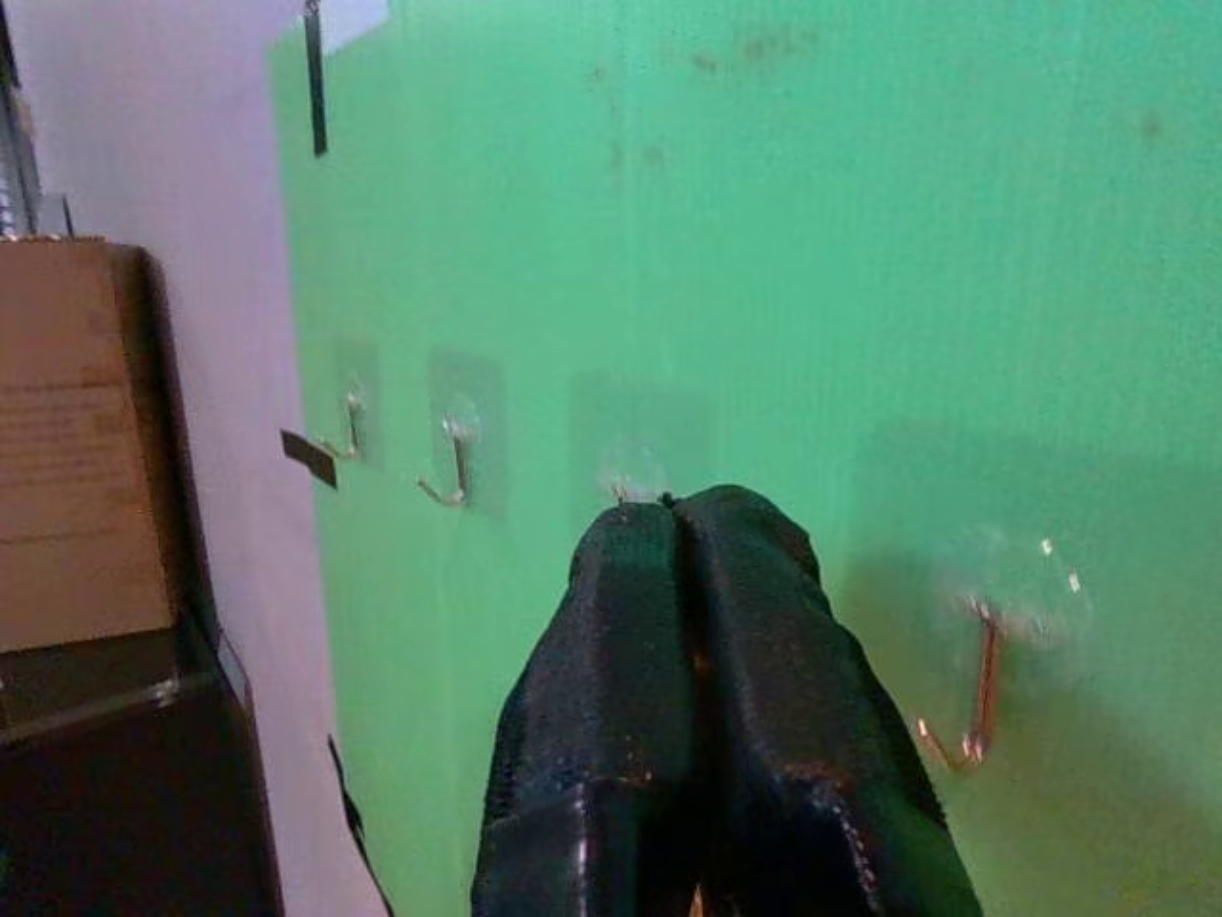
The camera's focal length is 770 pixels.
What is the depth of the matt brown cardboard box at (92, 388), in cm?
81.5
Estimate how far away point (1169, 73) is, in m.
0.086
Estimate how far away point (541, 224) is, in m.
0.194
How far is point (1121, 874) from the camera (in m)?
0.105
